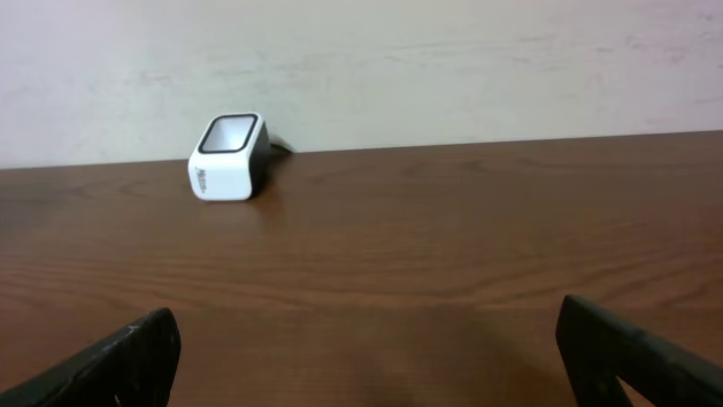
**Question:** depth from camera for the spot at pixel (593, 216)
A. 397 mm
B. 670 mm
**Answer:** A

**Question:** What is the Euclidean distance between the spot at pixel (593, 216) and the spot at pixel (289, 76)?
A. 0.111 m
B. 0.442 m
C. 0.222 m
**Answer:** B

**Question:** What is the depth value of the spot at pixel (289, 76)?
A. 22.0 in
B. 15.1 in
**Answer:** A

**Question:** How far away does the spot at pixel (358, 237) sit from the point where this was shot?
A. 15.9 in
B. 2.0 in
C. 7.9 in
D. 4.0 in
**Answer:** A

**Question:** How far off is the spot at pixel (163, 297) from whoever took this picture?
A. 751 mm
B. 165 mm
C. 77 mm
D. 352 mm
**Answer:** D

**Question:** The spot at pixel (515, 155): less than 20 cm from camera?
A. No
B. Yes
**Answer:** A

